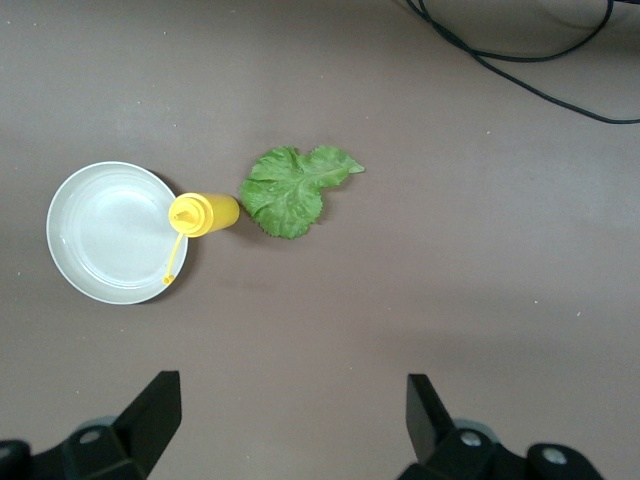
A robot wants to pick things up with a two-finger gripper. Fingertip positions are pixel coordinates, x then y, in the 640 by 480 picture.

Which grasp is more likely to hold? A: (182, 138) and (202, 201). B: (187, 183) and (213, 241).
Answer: B

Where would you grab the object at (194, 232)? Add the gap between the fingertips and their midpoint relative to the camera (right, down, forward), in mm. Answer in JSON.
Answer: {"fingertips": [[192, 183], [202, 244]], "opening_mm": 68, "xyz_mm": [-138, -30, 424]}

